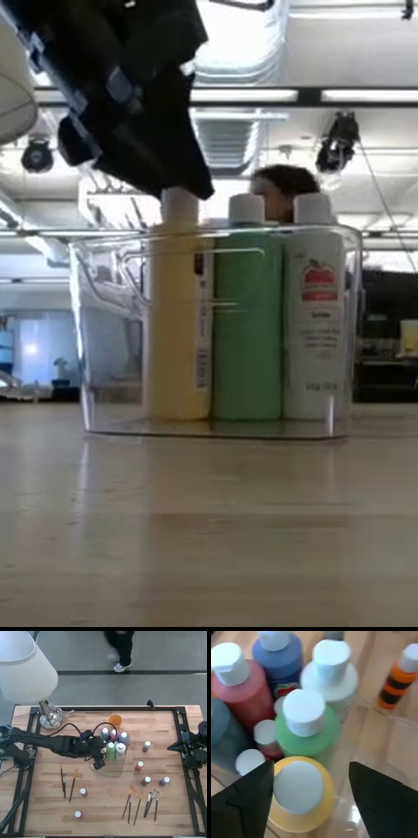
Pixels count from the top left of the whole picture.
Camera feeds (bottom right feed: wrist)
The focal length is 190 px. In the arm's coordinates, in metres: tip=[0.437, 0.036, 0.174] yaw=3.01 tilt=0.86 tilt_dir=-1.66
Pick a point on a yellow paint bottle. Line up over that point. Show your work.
Yellow paint bottle: at (298, 789)
Spot straight below the gripper: (309, 808)
Gap right in the image ≈ -0.008 m
Gap up in the image ≈ -0.015 m (measured parallel to the ground, though from here the point appears above the landing spot)
Image right, in the arm's axes = (cos(yaw), sin(yaw)) = (cos(3.01), sin(3.01)) = (-0.991, 0.131)
Image up, in the arm's axes = (-sin(yaw), cos(yaw)) = (-0.131, -0.991)
Move = gap right × image right + gap up × image up = -0.008 × (-0.991, 0.131) + (-0.015) × (-0.131, -0.991) = (0.010, 0.014) m
Goal = tip + move = (0.437, 0.036) + (0.010, 0.014) = (0.447, 0.050) m
Length of the move = √(0.010² + 0.014²) = 0.017 m
Lined up before moving (within 0.02 m)? 0.017 < 0.02, so yes
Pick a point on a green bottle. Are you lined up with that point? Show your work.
Green bottle: at (304, 725)
Spot straight below the gripper: (309, 808)
Gap right in the image ≈ -0.004 m
Gap up in the image ≈ 0.025 m
Image right, in the arm's axes = (cos(yaw), sin(yaw)) = (cos(3.01), sin(3.01)) = (-0.991, 0.131)
Image up, in the arm's axes = (-sin(yaw), cos(yaw)) = (-0.131, -0.991)
Move = gap right × image right + gap up × image up = -0.004 × (-0.991, 0.131) + 0.025 × (-0.131, -0.991) = (0.001, -0.025) m
Goal = tip + move = (0.437, 0.036) + (0.001, -0.025) = (0.438, 0.011) m
Length of the move = √(0.001² + (-0.025)²) = 0.025 m
Lined up (within 0.02 m)? 0.025 ≥ 0.02, so no
